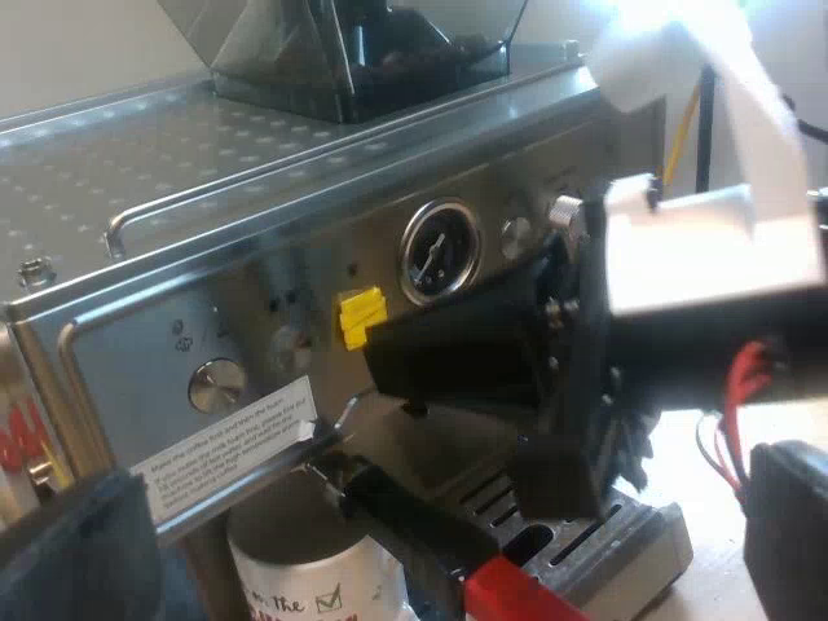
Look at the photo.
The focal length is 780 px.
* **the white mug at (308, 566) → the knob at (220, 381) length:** 5.1 inches
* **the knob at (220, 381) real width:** 0.7 inches
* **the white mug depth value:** 13.9 inches
